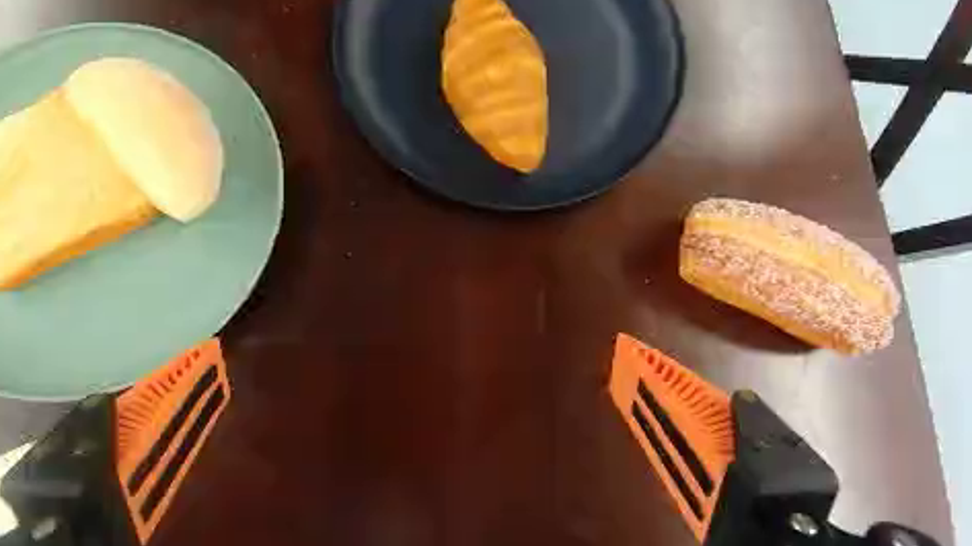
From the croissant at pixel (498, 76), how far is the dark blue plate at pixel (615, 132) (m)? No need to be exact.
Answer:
0.10m.
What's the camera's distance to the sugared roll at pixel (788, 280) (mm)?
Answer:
286mm.
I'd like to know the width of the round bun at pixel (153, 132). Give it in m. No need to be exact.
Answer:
0.06m.
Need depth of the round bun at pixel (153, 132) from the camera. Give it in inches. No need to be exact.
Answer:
11in.
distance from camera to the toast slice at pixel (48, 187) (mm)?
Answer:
314mm.
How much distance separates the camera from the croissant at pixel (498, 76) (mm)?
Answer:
319mm.
